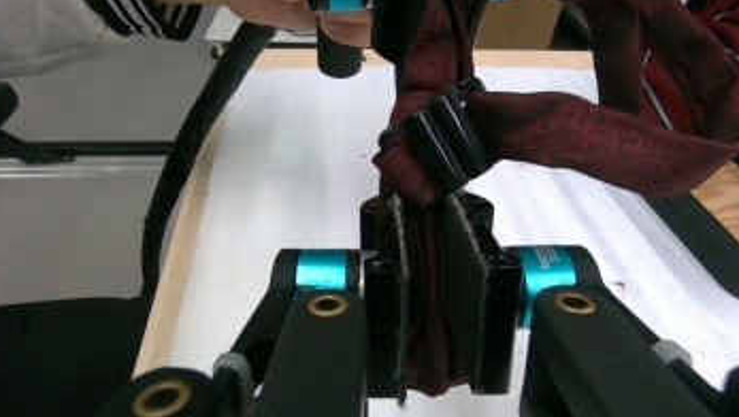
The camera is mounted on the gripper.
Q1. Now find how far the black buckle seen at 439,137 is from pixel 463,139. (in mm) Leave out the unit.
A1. 5

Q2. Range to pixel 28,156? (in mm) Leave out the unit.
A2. 1375

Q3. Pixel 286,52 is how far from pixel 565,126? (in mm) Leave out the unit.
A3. 469

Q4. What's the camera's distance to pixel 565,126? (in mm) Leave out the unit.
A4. 89

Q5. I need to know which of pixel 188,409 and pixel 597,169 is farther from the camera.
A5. pixel 597,169

